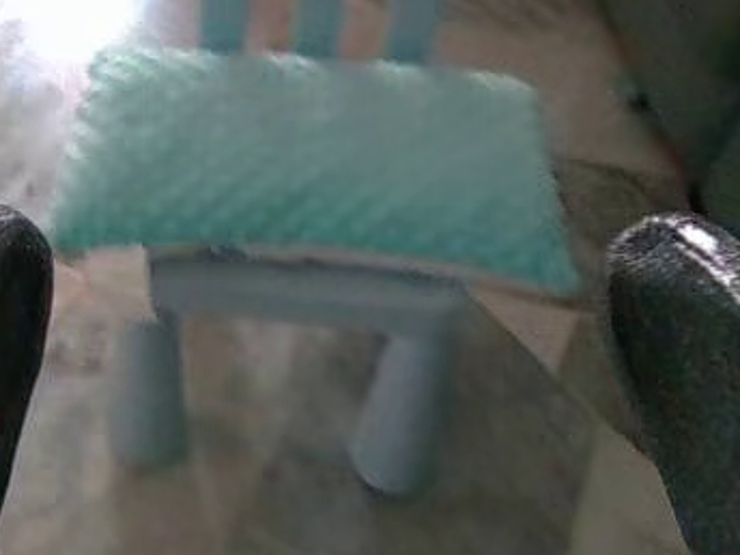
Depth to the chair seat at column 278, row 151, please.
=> 73.4 cm, roughly.
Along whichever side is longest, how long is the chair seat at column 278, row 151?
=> Estimated 41.5 cm.
